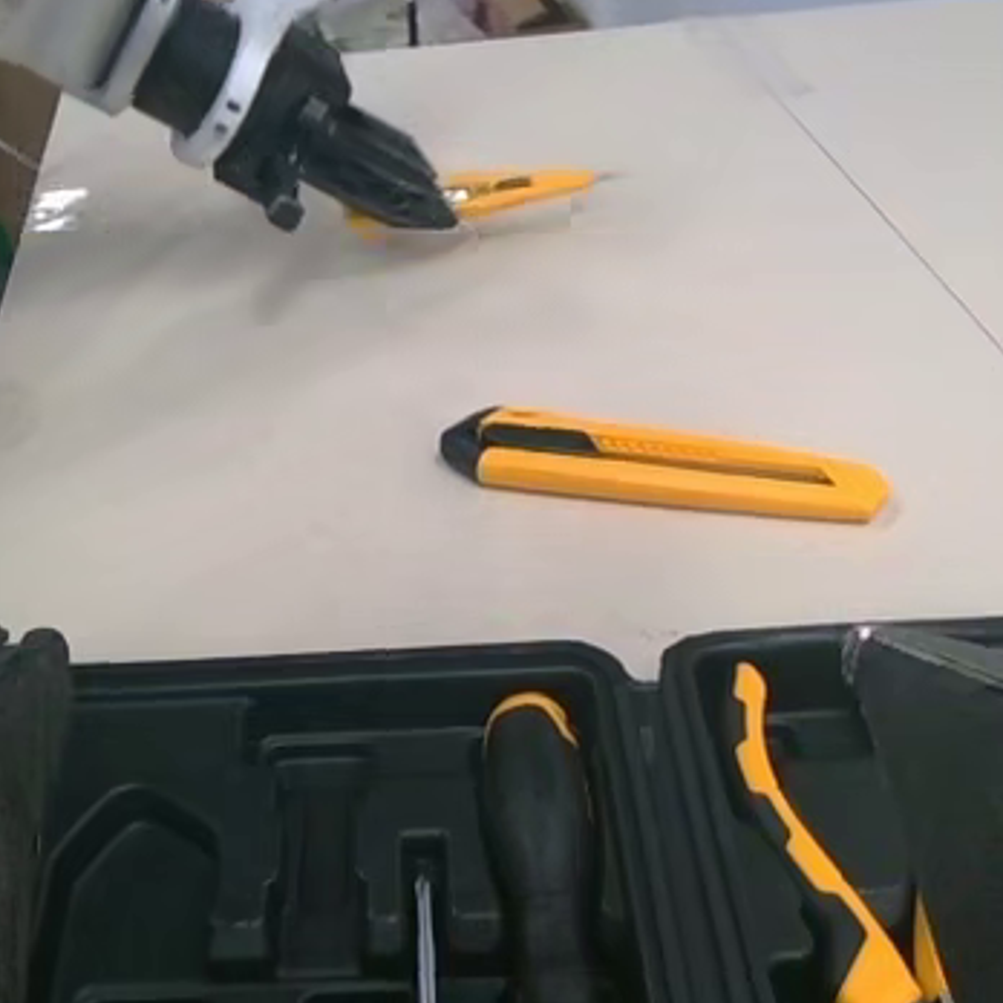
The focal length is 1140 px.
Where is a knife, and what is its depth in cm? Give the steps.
Pixel: (667, 468)
Endpoints: (441, 440), (888, 496)
Size in the image = √((888 − 441)² + (496 − 440)²) = 450 px
Physical size ≈ 14.7 cm
Distance = focal length × physical size / size in the image = 1140 × 14.7 / 450 = 37.2 cm
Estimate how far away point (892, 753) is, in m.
0.096
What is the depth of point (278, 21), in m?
0.411
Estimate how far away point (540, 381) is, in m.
0.427
